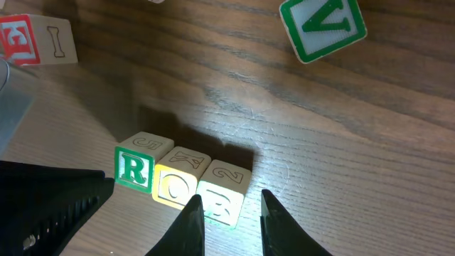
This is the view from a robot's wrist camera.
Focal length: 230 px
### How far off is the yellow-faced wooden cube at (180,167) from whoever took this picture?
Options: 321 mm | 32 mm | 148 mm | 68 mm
148 mm

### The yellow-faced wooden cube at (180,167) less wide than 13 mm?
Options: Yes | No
No

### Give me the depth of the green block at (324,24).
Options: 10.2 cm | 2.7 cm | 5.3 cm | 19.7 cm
10.2 cm

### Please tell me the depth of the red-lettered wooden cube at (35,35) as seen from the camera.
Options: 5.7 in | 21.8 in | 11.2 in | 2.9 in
5.7 in

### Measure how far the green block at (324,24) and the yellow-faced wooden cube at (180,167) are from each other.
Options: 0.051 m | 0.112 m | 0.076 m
0.112 m

